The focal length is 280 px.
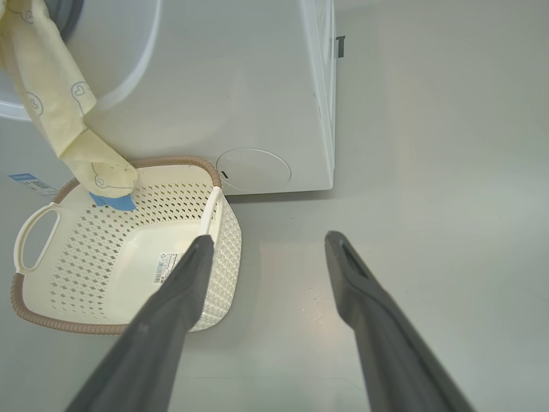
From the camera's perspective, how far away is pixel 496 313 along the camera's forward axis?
320 millimetres

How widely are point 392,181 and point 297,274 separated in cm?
20.6

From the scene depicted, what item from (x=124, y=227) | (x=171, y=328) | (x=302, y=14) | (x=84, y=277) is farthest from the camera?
(x=124, y=227)

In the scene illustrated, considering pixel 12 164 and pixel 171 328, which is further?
pixel 12 164

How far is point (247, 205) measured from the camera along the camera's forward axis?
1.586ft

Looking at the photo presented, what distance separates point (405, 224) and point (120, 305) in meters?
0.465

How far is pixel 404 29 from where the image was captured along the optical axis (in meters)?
0.604

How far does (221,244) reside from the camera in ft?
1.118

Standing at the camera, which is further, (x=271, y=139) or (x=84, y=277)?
(x=84, y=277)

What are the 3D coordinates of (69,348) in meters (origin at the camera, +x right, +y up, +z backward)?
(-0.336, -0.233, -0.447)

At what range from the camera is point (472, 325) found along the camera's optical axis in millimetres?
320

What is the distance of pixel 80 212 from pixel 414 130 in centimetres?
56.6

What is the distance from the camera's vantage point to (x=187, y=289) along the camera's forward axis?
0.258 feet

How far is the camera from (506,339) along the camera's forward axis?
0.305m

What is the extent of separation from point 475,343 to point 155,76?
17.57 inches

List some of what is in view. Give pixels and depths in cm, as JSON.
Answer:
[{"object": "white washing machine", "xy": [224, 86], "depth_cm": 27.9}, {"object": "basket", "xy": [47, 321], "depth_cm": 30.9}, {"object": "clothes", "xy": [53, 102], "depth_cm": 28.0}]

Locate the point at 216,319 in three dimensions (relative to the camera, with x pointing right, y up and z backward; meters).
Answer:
(-0.076, -0.149, -0.370)

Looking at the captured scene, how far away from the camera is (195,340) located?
399 mm
